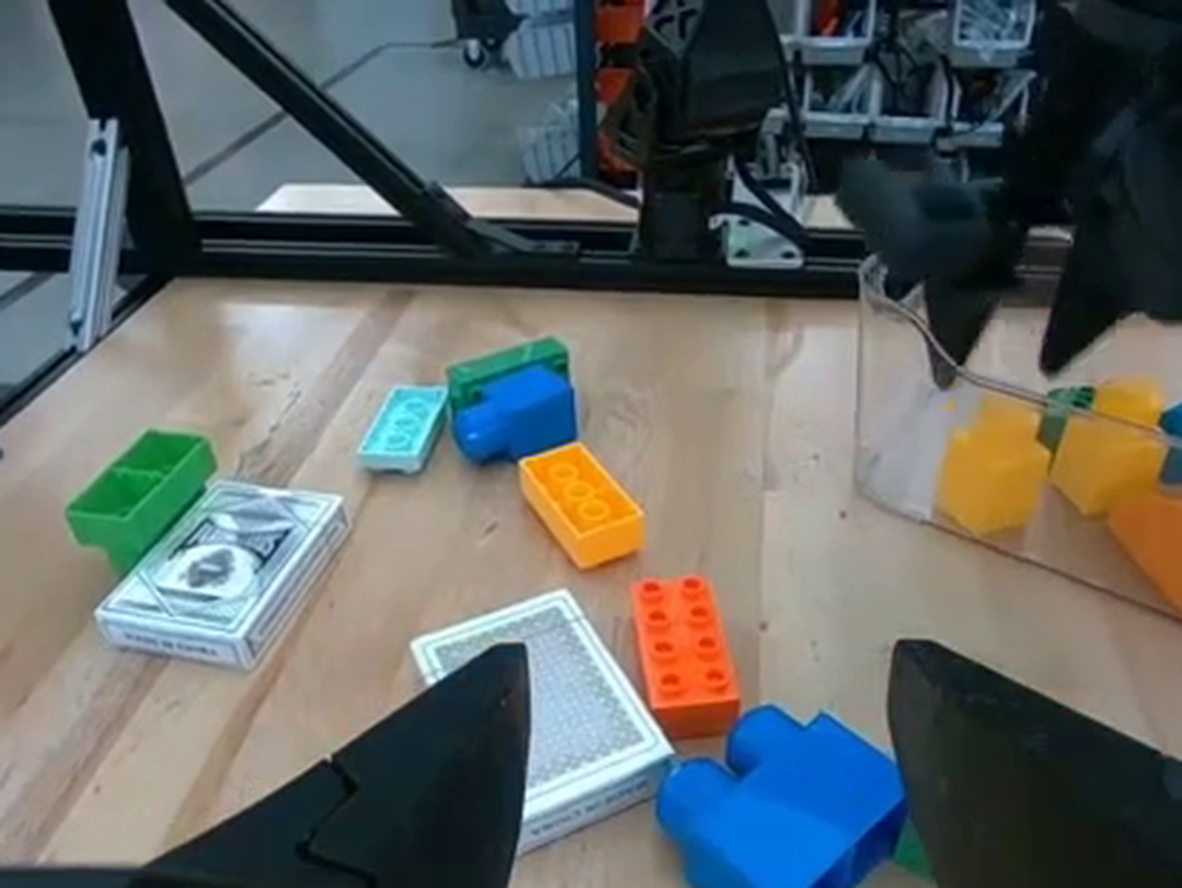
Q: which way does the green brick at <138, 489> move in the image to get to the white card at <555, 700>, up or down?
Options: up | down
A: down
Q: Which way must the orange brick at <578, 501> move to reach the blue brick at <786, 815>, left or right?
Options: right | left
A: right
Q: Which horizontal direction in the frame leads the card pack at <229, 566> to the orange brick at <578, 501>?
Options: left | right
A: right
Q: Which side of the image would the blue brick at <786, 815> move toward on its way to the white card at <555, 700>, the left or the right?
Options: left | right
A: left
